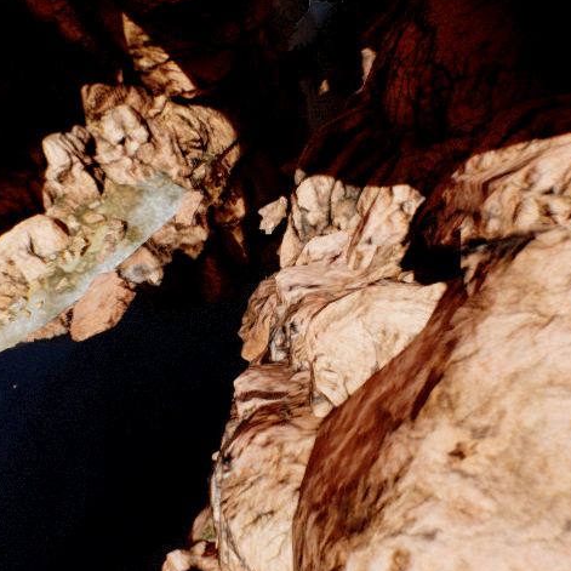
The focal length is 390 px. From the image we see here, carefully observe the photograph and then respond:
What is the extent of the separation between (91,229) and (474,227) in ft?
90.0

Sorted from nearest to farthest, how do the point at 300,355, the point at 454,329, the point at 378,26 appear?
the point at 454,329 < the point at 300,355 < the point at 378,26

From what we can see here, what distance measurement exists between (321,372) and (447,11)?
12.1m

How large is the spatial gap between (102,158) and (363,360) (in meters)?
29.5

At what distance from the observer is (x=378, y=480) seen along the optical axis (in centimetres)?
430

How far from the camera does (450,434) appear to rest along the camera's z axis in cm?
411

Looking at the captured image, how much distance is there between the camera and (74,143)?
2822 centimetres

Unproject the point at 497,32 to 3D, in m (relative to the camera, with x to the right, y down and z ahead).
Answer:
(5.95, -6.98, 11.38)

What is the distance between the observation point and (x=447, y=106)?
39.5ft

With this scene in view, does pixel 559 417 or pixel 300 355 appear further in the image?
pixel 300 355

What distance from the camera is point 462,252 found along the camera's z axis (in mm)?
6532

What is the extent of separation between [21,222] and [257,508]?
94.6 ft

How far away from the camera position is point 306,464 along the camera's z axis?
652cm

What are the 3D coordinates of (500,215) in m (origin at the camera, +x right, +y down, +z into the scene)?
(3.40, -1.08, 6.16)

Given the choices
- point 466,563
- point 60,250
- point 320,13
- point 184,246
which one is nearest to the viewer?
point 466,563

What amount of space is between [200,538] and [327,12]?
60.6m

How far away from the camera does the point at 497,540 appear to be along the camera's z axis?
11.3 feet

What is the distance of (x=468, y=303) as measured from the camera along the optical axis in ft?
18.2

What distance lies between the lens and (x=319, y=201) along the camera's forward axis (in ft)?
50.2

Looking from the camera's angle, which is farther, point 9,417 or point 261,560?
point 9,417

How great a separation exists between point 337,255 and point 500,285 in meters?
8.72

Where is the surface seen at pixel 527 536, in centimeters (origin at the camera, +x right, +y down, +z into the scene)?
(230, 238, 338)

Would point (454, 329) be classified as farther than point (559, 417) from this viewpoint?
Yes
